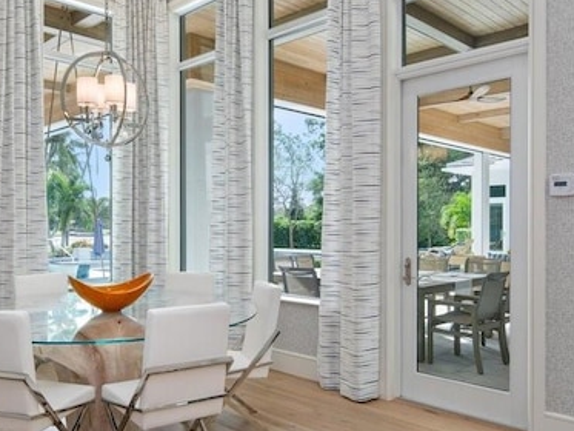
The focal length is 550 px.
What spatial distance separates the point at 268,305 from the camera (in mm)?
3184

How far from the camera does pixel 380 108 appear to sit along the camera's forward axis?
3926 millimetres

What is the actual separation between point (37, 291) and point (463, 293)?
2.86 metres

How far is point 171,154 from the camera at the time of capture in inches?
224

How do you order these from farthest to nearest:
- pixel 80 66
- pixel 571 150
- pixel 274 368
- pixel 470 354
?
pixel 80 66, pixel 274 368, pixel 470 354, pixel 571 150

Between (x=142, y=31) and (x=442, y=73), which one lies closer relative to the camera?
(x=442, y=73)

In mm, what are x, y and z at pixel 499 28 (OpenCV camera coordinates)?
(1284, -1148, 3534)

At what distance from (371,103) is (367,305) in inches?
54.1

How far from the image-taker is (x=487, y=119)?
3.65 meters

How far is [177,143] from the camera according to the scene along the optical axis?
573 centimetres

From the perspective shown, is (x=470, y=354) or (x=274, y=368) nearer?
(x=470, y=354)

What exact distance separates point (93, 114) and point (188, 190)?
2.63m

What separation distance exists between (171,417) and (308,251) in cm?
244

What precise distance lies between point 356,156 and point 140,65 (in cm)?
285

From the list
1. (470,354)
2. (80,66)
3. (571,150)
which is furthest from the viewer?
(80,66)

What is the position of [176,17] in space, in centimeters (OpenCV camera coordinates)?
(-117, -209, 569)

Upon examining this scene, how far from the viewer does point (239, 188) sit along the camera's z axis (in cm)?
477

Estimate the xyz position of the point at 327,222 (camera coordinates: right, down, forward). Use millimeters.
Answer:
(286, 49, 4198)

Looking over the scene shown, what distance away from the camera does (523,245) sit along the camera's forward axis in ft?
11.4

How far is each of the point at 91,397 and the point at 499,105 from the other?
2888 millimetres

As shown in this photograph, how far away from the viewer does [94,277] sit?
5.44 meters

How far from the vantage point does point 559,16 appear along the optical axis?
318 centimetres

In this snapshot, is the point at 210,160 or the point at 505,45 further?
the point at 210,160
